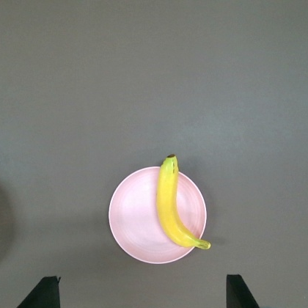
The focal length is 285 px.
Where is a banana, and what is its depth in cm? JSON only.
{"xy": [175, 205], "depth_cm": 57.4}
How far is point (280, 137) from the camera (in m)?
0.584
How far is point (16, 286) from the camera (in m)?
0.617
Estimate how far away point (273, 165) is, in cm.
58.7
